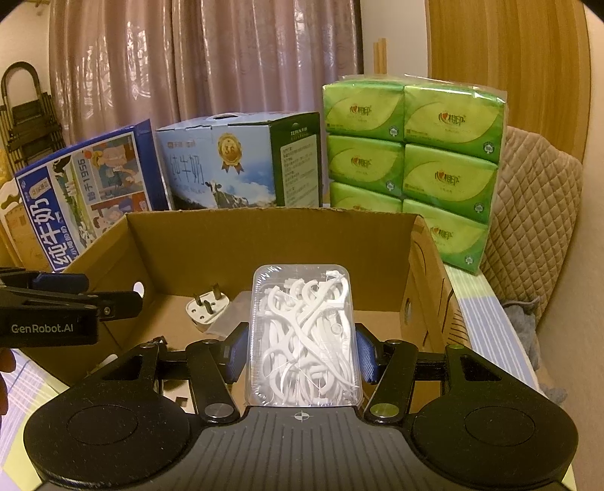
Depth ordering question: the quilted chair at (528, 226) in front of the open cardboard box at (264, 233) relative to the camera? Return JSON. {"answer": false}
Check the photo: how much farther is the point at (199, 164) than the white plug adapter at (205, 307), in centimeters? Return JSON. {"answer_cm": 8.7}
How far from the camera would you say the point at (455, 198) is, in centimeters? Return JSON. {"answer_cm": 32.1}
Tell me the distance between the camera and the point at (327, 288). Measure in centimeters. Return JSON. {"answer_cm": 13.9}
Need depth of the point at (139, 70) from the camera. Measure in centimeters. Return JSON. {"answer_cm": 102.6}
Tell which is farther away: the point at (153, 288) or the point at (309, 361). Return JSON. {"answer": "point at (153, 288)"}
